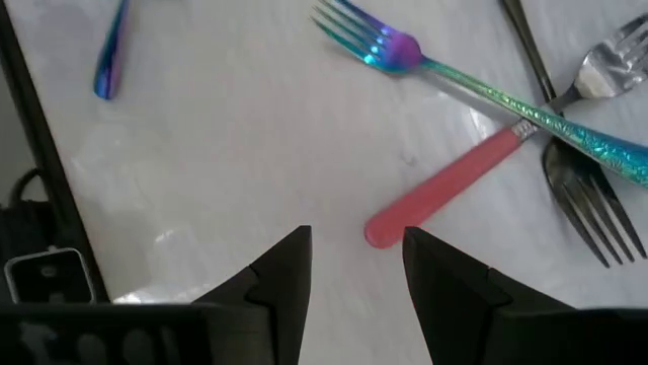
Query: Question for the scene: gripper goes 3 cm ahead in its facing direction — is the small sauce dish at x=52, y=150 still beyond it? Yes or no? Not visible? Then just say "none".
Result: none
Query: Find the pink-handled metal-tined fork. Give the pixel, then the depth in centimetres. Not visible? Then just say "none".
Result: x=476, y=177, 18.0 cm
